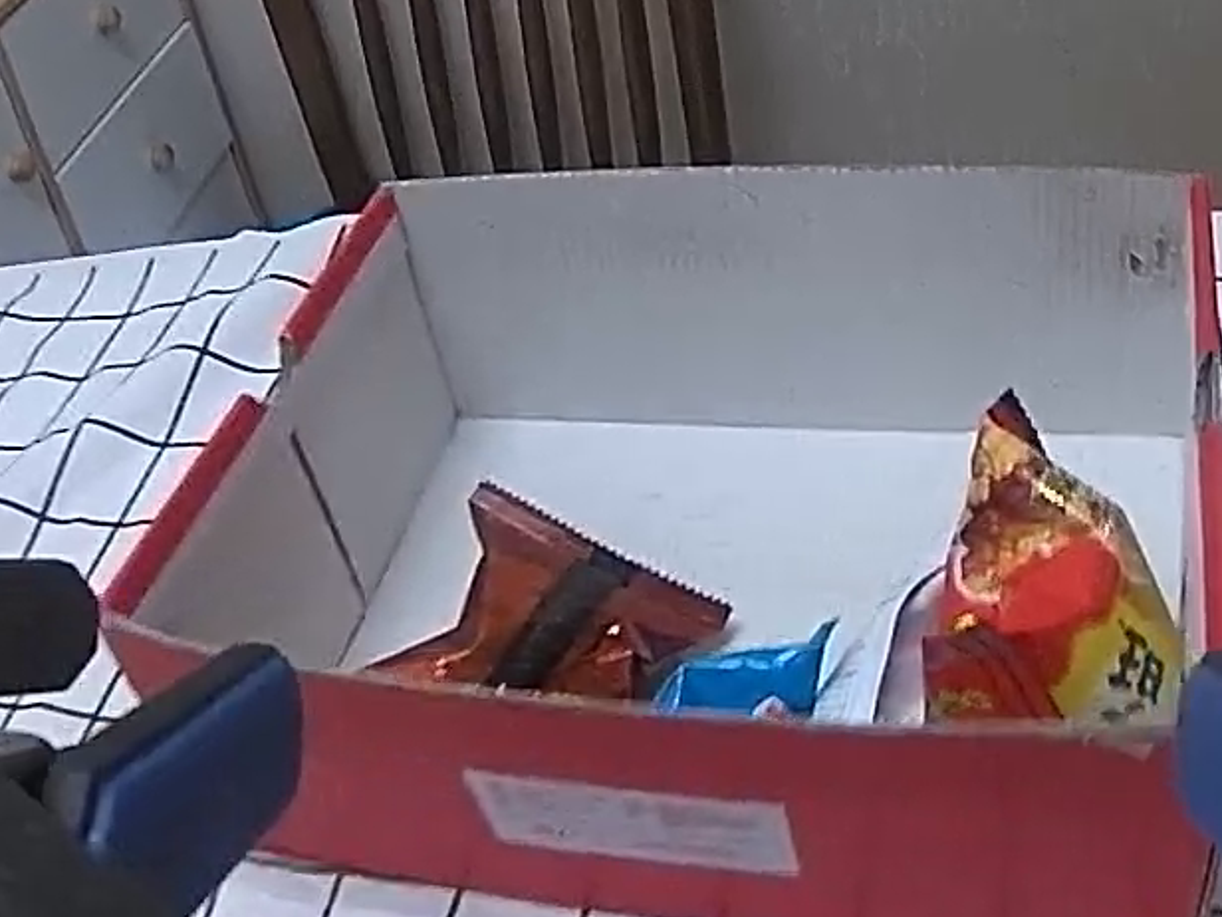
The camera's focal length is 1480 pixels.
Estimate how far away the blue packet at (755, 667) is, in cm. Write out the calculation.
Actual size ≈ 3.8 cm
Opposite edges: (677, 664), (821, 671)
Size in the image = sqrt((821 - 677)^2 + (671 - 664)^2) = 144 px
Depth = focal length * actual size / size in the image = 1480 * 3.8 / 144 = 39.1 cm
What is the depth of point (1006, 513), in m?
0.366
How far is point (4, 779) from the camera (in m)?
0.084
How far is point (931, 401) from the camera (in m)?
0.502
